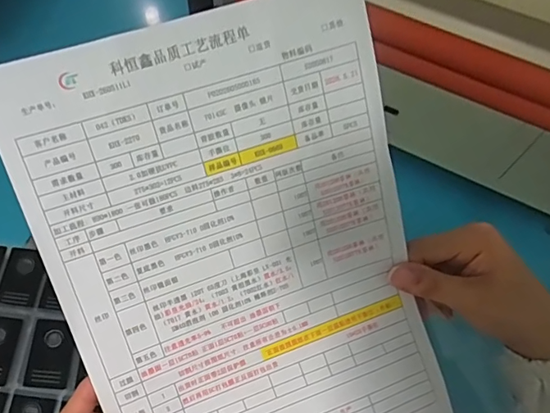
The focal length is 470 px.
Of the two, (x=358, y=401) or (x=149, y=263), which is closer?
(x=149, y=263)

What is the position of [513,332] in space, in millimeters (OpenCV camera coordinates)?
(155, 86, 321)

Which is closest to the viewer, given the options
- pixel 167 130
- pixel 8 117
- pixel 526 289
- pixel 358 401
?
pixel 8 117

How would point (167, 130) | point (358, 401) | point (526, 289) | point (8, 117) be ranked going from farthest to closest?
1. point (526, 289)
2. point (358, 401)
3. point (167, 130)
4. point (8, 117)

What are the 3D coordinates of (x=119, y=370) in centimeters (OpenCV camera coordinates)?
(-8.8, 9.3, 24.5)

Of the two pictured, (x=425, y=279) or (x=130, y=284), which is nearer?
(x=130, y=284)

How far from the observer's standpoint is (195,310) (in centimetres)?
26.5

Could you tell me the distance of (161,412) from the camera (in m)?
0.253

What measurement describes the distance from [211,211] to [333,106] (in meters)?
0.091

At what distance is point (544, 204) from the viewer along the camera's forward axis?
3.692ft

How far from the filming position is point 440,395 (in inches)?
12.01

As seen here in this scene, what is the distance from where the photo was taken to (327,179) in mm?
292

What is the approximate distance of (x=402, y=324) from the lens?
311 millimetres

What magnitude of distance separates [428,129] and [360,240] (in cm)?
94.7

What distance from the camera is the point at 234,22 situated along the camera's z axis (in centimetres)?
26.6

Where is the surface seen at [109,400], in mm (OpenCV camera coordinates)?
(-94, 109, 241)

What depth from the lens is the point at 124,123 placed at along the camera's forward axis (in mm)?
252

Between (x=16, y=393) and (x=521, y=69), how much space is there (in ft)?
2.146

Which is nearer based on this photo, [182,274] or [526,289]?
[182,274]

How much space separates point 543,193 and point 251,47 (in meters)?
1.017

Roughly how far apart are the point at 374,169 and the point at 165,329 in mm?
156

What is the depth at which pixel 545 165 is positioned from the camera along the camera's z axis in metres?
1.039

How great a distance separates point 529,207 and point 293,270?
3.415 ft
